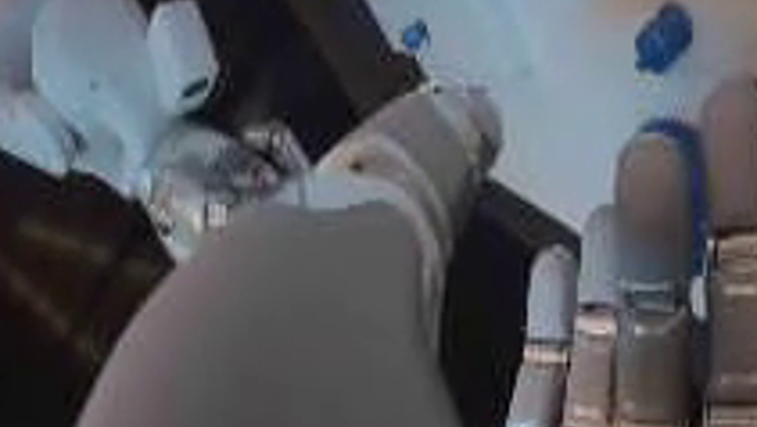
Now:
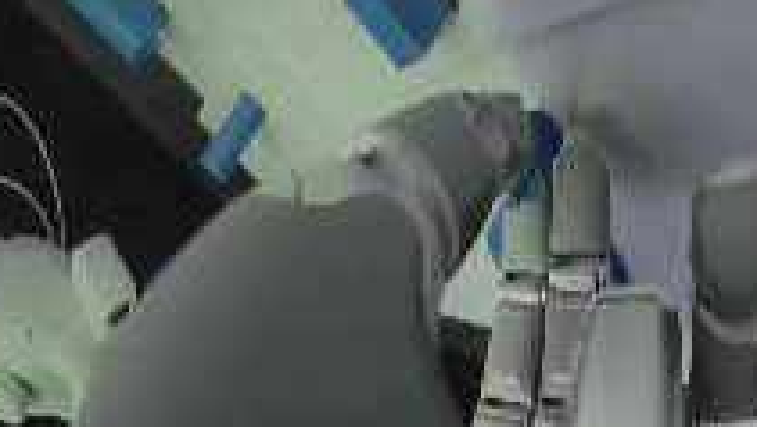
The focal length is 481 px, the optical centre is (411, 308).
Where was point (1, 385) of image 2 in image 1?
[50, 130]
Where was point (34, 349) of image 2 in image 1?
[93, 101]
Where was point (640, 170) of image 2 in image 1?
out of view
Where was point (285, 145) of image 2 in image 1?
out of view
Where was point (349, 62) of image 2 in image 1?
out of view
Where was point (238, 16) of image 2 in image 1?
out of view
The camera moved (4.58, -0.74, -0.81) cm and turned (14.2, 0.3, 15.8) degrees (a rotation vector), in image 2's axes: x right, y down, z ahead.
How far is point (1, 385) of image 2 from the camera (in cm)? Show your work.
In image 1: (50, 130)
Lens distortion: too large to triangulate
Depth by eye: about 28.3 cm
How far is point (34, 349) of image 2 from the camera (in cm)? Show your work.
In image 1: (93, 101)
Lens distortion: too large to triangulate
Depth by eye: about 28.4 cm
